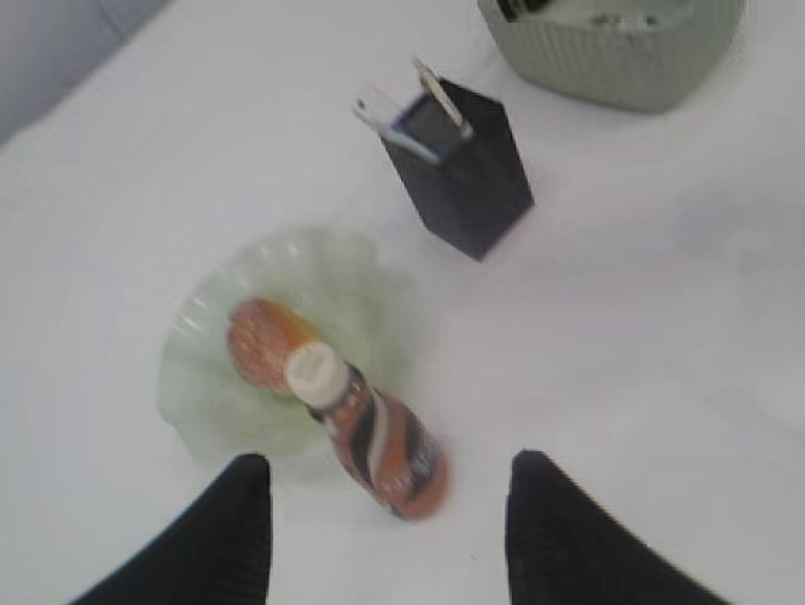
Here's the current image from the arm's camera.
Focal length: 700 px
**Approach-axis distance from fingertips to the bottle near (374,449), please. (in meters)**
0.256 meters

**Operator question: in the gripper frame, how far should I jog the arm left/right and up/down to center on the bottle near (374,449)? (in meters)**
left 0.004 meters, then down 0.147 meters

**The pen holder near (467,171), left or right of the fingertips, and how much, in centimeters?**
right 6.3 centimeters

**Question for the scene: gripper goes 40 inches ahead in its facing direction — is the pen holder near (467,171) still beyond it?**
nope

